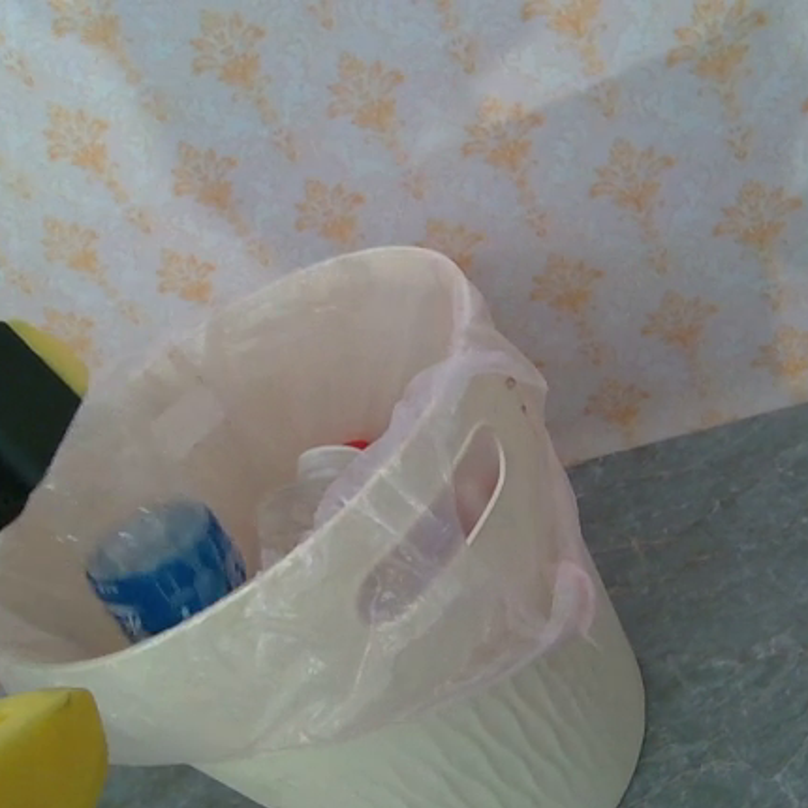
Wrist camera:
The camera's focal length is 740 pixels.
> To get closer to the blue-labelled bottle at [164, 562], which way should the gripper slide sideways in the camera's view, left or right?
A) right
B) left
B
> If someone said the camera shows the blue-labelled bottle at [164, 562] on the gripper's left, would you agree or disagree?
A) disagree
B) agree
B
